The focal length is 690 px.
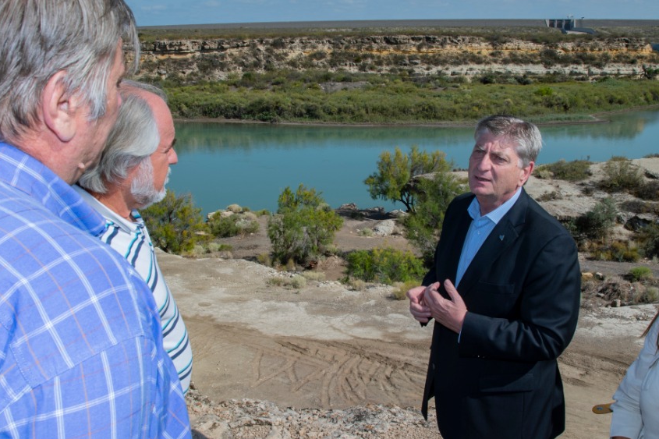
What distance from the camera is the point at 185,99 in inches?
1523

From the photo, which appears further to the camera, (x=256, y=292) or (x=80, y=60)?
(x=256, y=292)

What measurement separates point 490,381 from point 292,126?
3359cm

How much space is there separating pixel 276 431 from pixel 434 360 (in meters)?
1.66

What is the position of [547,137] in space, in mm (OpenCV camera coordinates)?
(10056, -3788, 31560)

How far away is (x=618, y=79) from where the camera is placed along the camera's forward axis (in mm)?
50663

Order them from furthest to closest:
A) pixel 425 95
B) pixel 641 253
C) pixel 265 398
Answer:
pixel 425 95 → pixel 641 253 → pixel 265 398

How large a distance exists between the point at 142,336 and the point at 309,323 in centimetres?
670

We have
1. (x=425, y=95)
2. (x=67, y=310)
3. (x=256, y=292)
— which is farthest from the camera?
(x=425, y=95)

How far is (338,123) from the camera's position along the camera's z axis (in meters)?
36.1

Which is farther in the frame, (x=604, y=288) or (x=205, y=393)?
(x=604, y=288)

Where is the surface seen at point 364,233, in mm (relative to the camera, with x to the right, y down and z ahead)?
(829, 326, 16240)

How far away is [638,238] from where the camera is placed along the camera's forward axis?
50.8 feet

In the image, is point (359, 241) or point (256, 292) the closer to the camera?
point (256, 292)

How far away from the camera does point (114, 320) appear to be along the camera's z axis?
1.04 meters

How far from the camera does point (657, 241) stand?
1478 centimetres

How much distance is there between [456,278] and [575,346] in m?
4.44

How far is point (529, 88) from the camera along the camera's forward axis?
43.9 metres

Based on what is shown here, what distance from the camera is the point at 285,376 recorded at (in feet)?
20.3

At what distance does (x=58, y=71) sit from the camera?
1.15m

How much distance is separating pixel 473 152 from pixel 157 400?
2.35 meters

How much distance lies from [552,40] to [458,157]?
123 ft

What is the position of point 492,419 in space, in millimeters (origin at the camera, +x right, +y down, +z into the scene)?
(646, 793, 2731)
